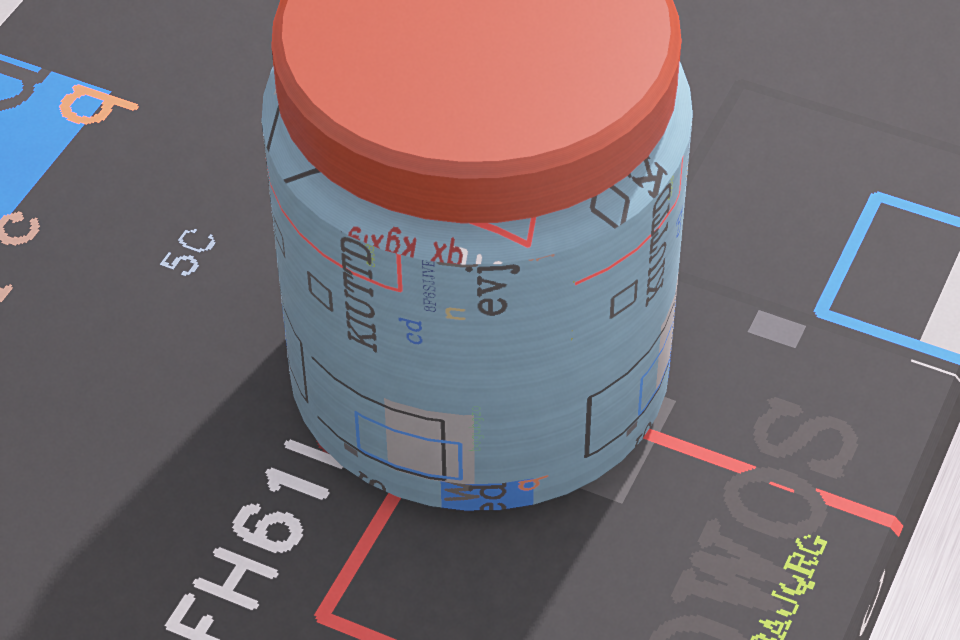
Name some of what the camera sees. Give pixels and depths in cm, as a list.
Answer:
- jar [477, 235]: 39.0 cm

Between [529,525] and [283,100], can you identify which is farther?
[529,525]

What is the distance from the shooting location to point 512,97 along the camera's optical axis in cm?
38.8

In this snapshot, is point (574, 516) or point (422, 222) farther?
point (574, 516)

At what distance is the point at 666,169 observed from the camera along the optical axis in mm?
403

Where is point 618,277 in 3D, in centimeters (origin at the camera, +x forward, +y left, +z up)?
(40.7, -2.5, 0.8)

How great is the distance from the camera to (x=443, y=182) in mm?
380

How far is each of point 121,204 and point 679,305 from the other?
0.13 meters

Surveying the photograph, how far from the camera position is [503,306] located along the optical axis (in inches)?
15.71

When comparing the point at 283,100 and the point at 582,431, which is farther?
the point at 582,431

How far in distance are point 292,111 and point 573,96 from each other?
0.05 metres

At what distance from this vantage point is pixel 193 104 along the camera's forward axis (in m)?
0.53

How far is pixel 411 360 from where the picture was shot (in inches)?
16.27

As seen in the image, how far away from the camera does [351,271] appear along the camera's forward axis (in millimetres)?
402

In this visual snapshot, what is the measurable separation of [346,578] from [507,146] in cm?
10.5

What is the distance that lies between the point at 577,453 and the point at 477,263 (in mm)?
64

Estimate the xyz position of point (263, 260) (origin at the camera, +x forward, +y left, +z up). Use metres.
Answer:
(0.497, 0.048, 0.013)

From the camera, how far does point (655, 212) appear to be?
1.326 feet
